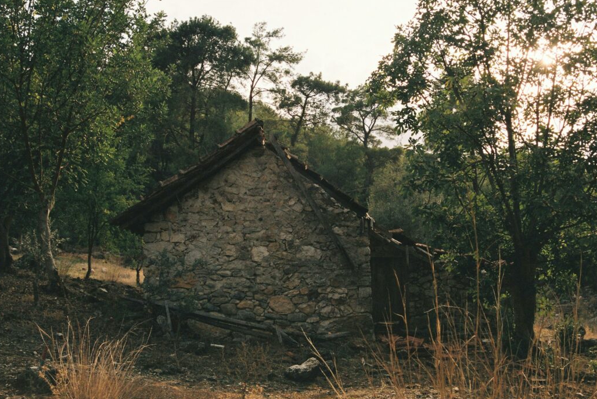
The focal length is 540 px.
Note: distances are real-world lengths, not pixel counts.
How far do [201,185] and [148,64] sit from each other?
173 inches

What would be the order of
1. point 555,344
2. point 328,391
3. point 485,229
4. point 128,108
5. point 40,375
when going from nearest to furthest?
point 555,344
point 40,375
point 328,391
point 485,229
point 128,108

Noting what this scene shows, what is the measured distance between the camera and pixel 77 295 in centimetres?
1281

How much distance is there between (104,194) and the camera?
1840 cm

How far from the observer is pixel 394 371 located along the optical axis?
134 inches

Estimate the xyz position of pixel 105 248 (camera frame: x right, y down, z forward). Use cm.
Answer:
(-731, 186, 2054)

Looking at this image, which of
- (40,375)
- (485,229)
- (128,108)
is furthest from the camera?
(128,108)

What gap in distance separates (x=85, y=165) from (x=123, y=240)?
13.8ft

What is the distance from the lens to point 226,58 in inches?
1253

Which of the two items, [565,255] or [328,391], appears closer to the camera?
[328,391]

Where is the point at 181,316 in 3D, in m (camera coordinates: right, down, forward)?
(-2.28, 2.29, 10.54)

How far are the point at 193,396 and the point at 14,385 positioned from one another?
212 cm

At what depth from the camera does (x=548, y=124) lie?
10444 millimetres

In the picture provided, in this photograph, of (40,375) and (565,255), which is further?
(565,255)

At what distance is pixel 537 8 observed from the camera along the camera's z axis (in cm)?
1052

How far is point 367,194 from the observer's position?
37.0m

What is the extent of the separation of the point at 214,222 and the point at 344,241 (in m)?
2.65

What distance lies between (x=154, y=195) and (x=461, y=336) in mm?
7357

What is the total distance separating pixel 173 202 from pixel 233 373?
13.1 ft

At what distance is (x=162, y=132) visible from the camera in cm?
2987

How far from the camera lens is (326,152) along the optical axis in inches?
1688

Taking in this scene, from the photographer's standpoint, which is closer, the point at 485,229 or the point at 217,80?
the point at 485,229

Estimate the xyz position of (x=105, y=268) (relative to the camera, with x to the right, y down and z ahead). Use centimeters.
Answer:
(-907, 323, 2542)
